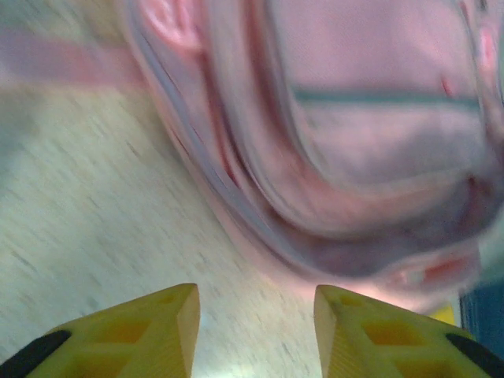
[request] Would the NumPy slice img[:, img.shape[1] // 2:] include the part of the pink backpack at <335, 126>?
[reply] yes
[request] Pushing the pink strap at <34, 59> rightward: does that bring it nearer the image centre?
[reply] yes
